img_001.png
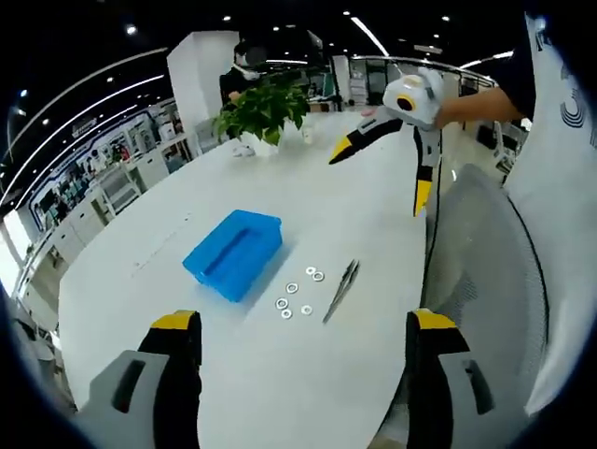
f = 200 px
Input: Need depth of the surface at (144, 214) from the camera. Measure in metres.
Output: 0.595
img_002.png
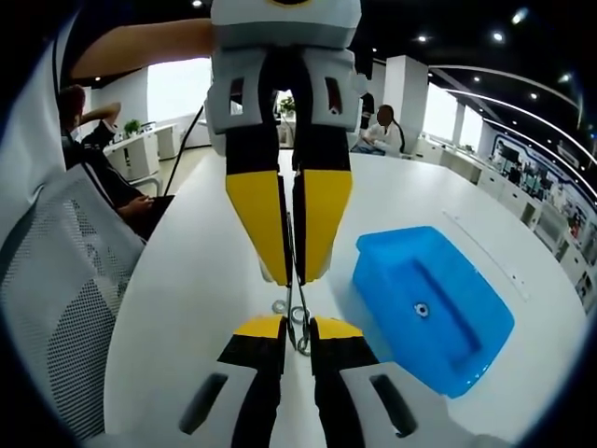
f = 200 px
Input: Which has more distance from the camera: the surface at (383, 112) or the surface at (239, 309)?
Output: surface at (383, 112)
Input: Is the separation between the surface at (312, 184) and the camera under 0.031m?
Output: No.
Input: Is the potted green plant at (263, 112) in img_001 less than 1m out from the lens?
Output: Yes.
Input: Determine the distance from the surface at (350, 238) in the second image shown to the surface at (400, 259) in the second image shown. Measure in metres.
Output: 0.077
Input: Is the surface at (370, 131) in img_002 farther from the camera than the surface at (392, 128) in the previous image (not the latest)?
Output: Yes.
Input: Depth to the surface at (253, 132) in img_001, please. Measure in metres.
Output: 0.638
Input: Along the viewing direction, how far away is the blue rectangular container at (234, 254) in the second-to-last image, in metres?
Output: 0.376
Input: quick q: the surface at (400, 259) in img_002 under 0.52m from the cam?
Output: Yes.
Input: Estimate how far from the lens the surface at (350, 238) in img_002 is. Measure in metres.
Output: 0.269
